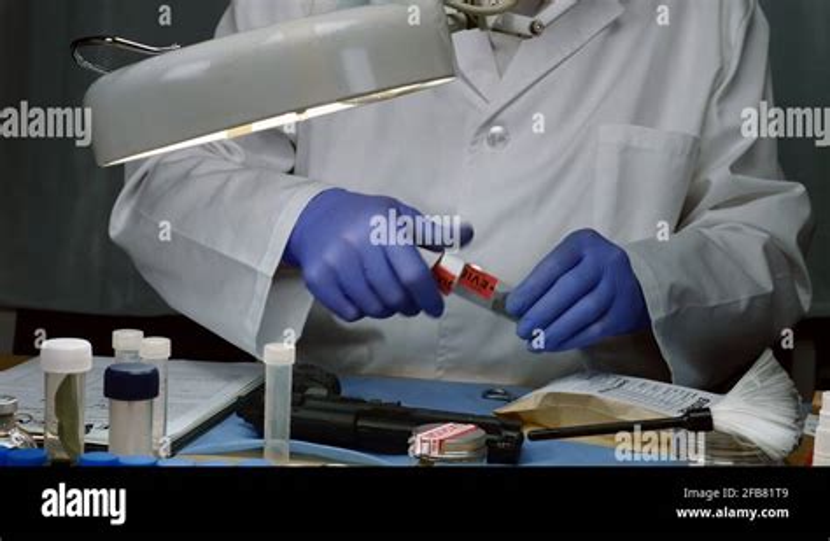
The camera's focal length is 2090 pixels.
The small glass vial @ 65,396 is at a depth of 1.71 meters.
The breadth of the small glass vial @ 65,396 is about 0.03 meters.
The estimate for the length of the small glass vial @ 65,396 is 0.10 meters.
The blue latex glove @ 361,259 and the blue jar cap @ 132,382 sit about 0.28 meters from each other.
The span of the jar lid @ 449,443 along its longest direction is 0.06 meters.
